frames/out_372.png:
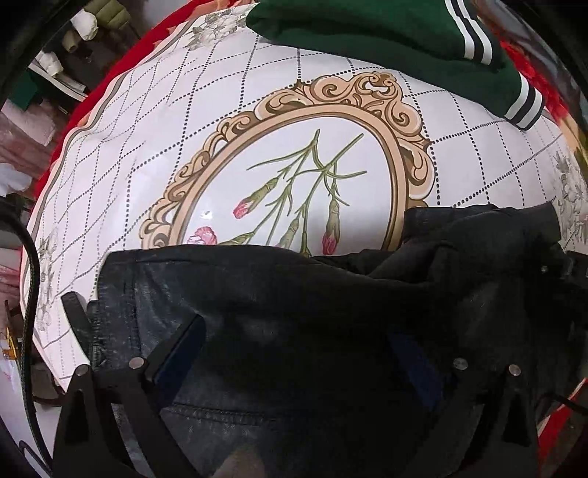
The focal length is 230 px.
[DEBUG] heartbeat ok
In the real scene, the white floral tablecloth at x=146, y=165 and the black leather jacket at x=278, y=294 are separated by seventeen centimetres, point to point.
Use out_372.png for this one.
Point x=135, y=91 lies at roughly twenty centimetres from the camera.
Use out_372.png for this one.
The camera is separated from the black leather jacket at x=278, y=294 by ten centimetres.
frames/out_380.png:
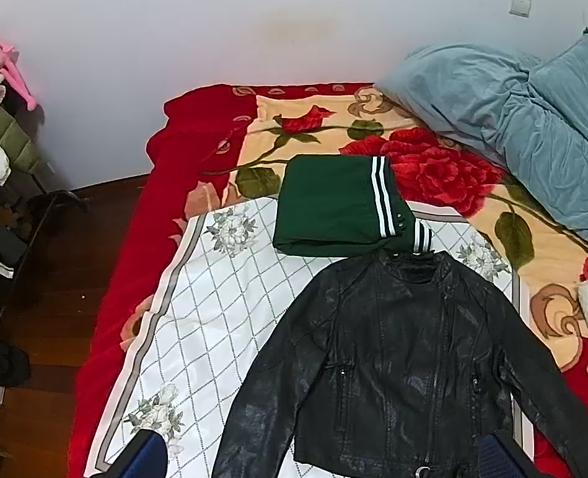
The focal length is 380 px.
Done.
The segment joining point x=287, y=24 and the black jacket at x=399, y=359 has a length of one hundred twelve centimetres.
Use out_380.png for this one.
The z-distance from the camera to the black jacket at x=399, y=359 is sixty-five centimetres.
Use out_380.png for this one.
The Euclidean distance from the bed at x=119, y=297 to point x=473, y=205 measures ninety centimetres.
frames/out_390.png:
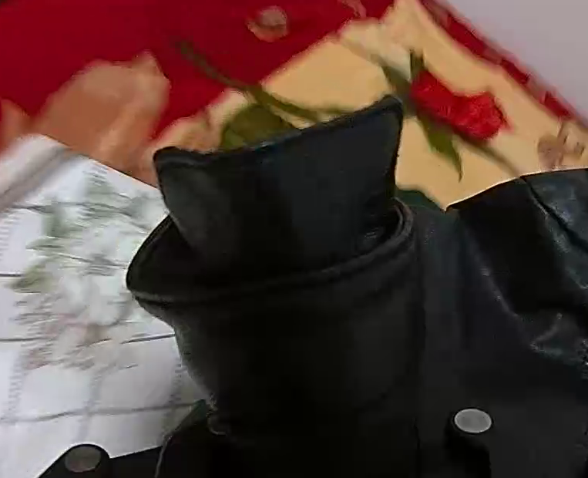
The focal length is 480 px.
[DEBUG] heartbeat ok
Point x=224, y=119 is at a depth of forty-six centimetres.
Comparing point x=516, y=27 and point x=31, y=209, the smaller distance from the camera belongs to point x=31, y=209.
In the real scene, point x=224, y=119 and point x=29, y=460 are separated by thirty-six centimetres, point to point.
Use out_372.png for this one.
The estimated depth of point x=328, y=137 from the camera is fourteen centimetres.
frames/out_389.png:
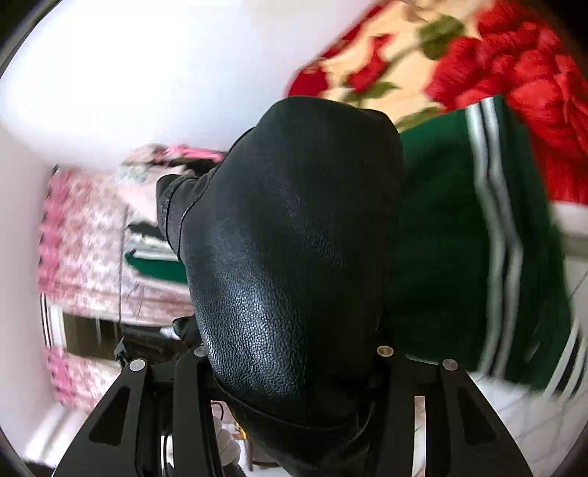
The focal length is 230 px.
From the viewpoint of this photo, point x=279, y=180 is eight centimetres away.
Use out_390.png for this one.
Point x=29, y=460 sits twenty-six centimetres from the camera.
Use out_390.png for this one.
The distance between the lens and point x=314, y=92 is fifty-four centimetres.
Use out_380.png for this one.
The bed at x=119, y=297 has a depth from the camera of eighty-one centimetres.
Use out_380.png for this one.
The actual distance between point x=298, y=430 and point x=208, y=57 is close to one hundred twenty-five centimetres.
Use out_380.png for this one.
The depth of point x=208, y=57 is one hundred twenty-six centimetres.
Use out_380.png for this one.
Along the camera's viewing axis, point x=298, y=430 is fifty-eight centimetres out.
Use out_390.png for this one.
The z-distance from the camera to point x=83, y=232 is thirty-five centimetres.
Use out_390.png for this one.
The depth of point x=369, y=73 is sixty centimetres.
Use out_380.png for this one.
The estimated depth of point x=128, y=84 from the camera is one hundred thirty-two centimetres.
